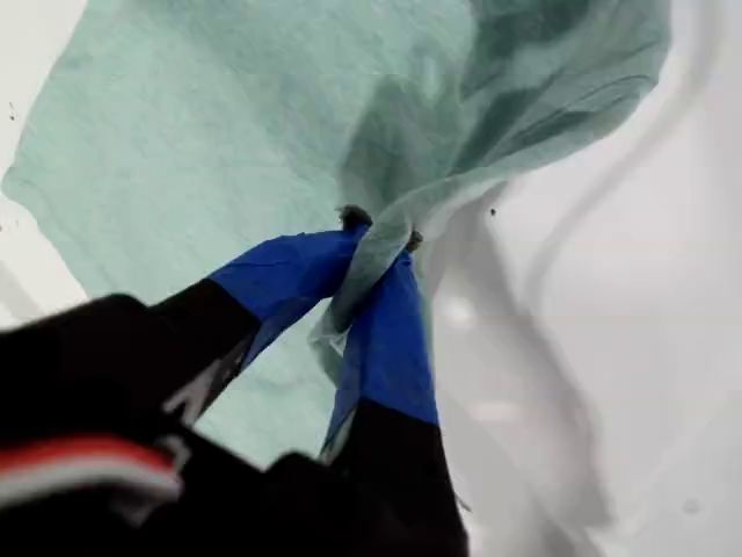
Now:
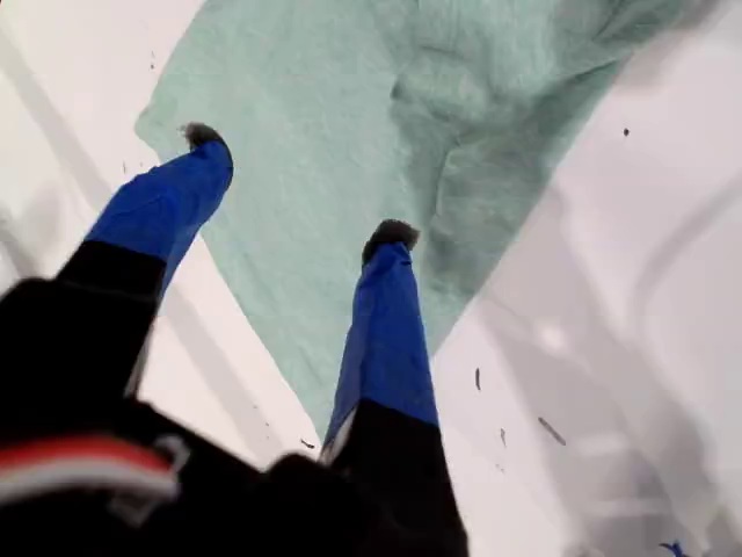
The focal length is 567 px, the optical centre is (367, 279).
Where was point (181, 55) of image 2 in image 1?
[43, 112]
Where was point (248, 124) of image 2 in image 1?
[125, 186]
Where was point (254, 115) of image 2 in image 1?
[130, 176]
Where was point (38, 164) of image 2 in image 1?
out of view
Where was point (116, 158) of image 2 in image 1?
out of view
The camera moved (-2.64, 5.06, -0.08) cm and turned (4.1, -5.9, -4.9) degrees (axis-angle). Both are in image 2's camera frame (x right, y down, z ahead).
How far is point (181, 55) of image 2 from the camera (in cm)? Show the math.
Same point in image 1: (43, 112)
Lens distortion: small
With the camera's turn undone = (43, 112) rotated by (-4.1, 5.9, 4.9) degrees = (134, 140)
Shift in y = 140 − 55 = 85 px
Pixels from centre = 140 − 279 = -139 px
Depth = (focal length × move down − pixels from centre × move ahead) / shift = (567 × 5.06 − (-139) × (-0.08)) / 85 = (2869.02 − 11.12) / 85 = 2857.9 / 85 = 33.6 cm
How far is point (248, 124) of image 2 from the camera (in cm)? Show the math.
Same point in image 1: (125, 186)
Lens distortion: small
With the camera's turn undone = (125, 186) rotated by (-4.1, 5.9, 4.9) degrees = (200, 213)
Shift in y = 213 − 124 = 89 px
Pixels from centre = 213 − 279 = -66 px
Depth = (focal length × move down − pixels from centre × move ahead) / shift = (567 × 5.06 − (-66) × (-0.08)) / 89 = (2869.02 − 5.28) / 89 = 2863.74 / 89 = 32.2 cm
